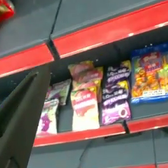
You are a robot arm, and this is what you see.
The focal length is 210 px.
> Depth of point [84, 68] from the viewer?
92.5 cm.
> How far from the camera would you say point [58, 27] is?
44.4 cm.
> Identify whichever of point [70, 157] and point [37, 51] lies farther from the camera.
Point [70, 157].
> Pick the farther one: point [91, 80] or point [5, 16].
Point [91, 80].
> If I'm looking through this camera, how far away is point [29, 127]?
10.2 cm.
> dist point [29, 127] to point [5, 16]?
60.0 cm.
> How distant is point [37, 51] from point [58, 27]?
6.8 cm.
